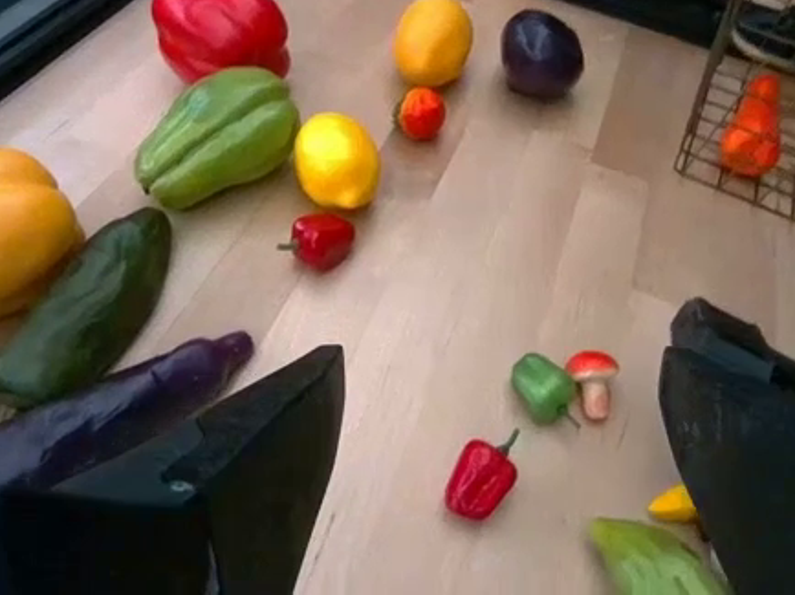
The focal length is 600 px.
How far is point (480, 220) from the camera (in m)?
0.392
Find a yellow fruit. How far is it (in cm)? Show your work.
Location: (433, 39)
Edges: (394, 40), (471, 40)
Apparent size = 471 − 394 = 77 px
Physical size ≈ 5.8 cm
Distance from the camera = focal length × physical size ÷ apparent size = 600 × 5.8 ÷ 77 = 45.2 cm
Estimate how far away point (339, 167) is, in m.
0.344
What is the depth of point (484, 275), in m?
0.368
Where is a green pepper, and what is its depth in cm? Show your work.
Location: (217, 145)
Edges: (136, 167), (294, 102)
Apparent size = √((294 − 136)² + (167 − 102)²) = 171 px
Physical size ≈ 9.7 cm
Distance from the camera = focal length × physical size ÷ apparent size = 600 × 9.7 ÷ 171 = 34.0 cm
